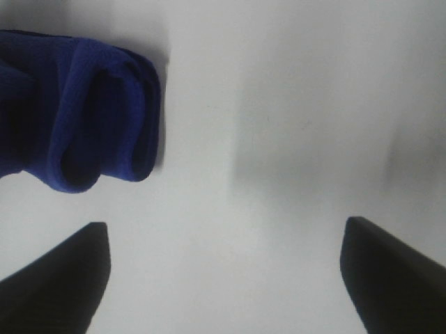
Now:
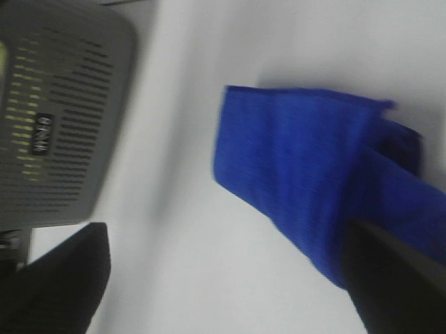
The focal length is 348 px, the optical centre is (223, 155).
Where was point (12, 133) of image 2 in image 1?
out of view
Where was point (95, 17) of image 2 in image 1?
out of view
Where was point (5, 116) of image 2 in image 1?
out of view
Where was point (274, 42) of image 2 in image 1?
out of view
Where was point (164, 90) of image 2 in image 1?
out of view
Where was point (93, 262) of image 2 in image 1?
on the gripper
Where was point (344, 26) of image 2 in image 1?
out of view
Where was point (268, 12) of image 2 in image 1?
out of view
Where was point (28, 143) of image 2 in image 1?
out of view
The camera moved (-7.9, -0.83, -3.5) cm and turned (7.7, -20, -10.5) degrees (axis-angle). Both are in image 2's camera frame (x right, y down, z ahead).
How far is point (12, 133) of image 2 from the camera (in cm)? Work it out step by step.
Match in image 1: out of view, so can't triangulate
Depth ≈ 37.1 cm
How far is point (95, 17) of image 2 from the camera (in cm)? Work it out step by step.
Match in image 1: out of view, so can't triangulate
Depth ≈ 38.9 cm
